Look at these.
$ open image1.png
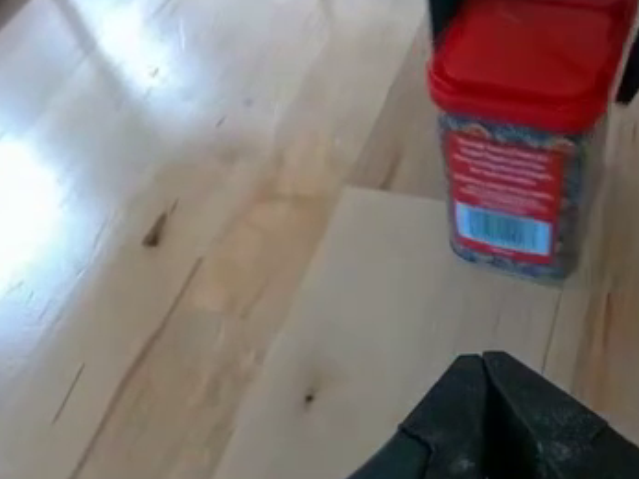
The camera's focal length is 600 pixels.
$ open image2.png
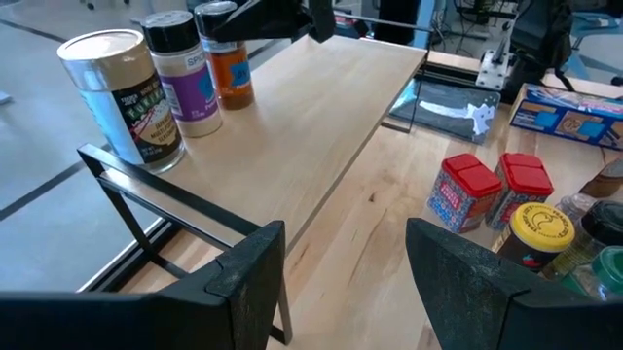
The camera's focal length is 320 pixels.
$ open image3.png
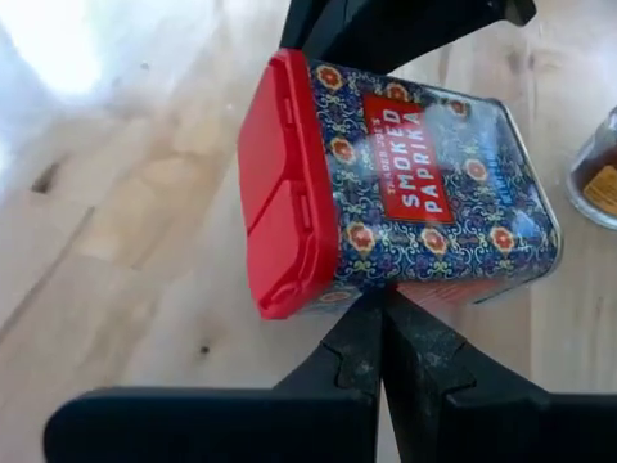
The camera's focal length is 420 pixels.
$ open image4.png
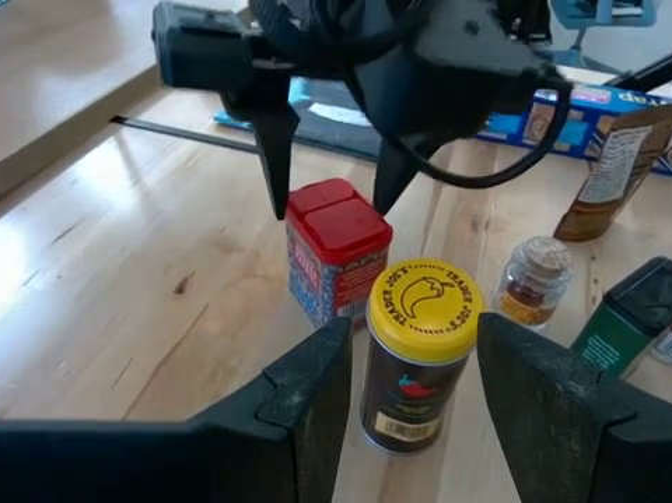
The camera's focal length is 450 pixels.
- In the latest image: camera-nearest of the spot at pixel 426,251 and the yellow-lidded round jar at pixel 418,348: The yellow-lidded round jar at pixel 418,348.
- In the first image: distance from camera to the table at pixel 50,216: 28.2 centimetres.
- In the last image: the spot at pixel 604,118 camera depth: 42.8 centimetres.
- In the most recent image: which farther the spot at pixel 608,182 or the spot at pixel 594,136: The spot at pixel 594,136.
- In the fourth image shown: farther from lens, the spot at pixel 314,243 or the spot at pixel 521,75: The spot at pixel 314,243.
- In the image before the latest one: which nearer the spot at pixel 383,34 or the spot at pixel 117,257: The spot at pixel 383,34.
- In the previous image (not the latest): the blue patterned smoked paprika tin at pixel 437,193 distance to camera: 10.9 centimetres.
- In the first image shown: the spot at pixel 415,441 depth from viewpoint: 6.8 centimetres.
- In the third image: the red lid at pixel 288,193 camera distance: 10.3 centimetres.
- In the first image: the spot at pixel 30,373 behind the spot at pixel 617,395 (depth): 6.5 centimetres.
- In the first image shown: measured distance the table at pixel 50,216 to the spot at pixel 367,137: 14.2 centimetres.
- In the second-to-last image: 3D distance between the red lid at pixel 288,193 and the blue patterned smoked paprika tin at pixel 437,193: 3.9 centimetres.
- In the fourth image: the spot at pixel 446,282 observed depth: 19.3 centimetres.
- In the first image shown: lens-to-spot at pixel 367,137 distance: 26.2 centimetres.
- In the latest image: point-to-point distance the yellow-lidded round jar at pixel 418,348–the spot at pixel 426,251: 19.5 centimetres.
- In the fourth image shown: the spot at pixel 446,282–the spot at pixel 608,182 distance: 21.6 centimetres.
